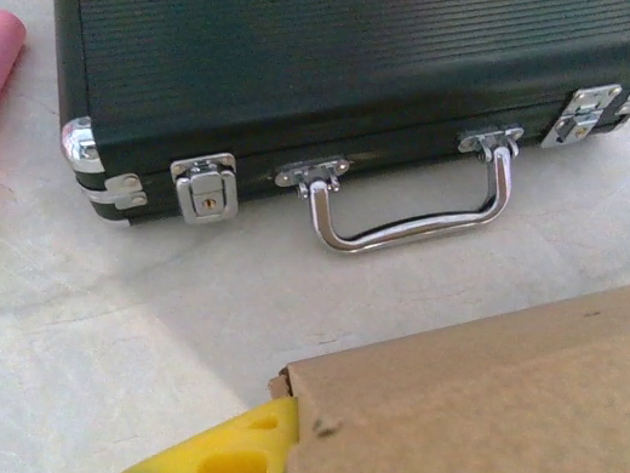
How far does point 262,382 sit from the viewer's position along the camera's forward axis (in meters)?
0.199

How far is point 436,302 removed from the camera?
22.5 centimetres

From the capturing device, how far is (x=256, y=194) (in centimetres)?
22.8

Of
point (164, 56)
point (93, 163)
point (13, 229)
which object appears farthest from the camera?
point (13, 229)

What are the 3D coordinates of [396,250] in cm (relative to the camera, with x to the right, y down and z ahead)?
(4.1, 0.7, 23.8)

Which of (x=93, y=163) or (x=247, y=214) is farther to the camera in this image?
(x=247, y=214)

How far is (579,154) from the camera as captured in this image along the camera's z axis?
28.2cm

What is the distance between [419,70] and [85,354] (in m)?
0.190

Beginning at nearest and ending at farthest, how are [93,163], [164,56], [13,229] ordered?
[93,163] → [164,56] → [13,229]

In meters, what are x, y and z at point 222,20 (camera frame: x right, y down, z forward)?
(-0.042, -0.099, 0.218)

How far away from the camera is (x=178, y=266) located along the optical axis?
0.224 meters

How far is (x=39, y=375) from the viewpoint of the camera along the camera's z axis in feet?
0.632

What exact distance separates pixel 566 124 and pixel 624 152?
0.064 meters

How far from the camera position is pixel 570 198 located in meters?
0.265

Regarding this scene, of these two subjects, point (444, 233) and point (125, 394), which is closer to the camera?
point (125, 394)

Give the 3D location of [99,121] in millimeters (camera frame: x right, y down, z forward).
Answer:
(-83, -44, 181)

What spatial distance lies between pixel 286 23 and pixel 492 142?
11.5 centimetres

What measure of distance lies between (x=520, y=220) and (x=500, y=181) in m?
0.028

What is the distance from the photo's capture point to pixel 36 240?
0.737 feet

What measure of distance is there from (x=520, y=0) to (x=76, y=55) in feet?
0.702

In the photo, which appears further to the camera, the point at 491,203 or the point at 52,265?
the point at 491,203

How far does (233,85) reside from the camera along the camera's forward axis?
198 mm

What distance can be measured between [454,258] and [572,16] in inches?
5.29
